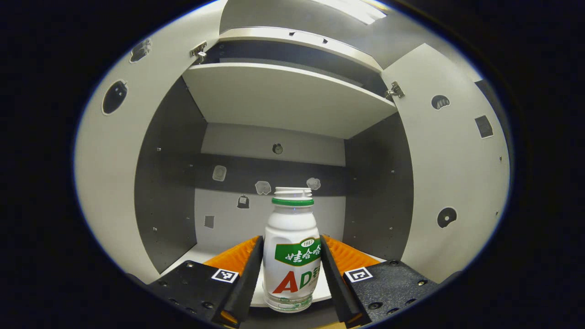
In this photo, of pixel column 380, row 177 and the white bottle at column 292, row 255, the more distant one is pixel column 380, row 177.
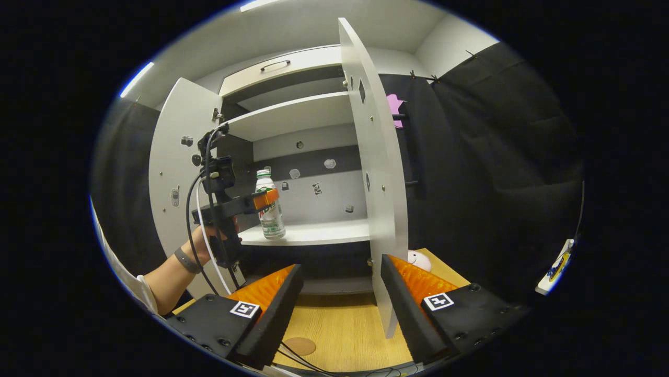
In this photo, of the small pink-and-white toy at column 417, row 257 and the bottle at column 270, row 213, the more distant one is the small pink-and-white toy.
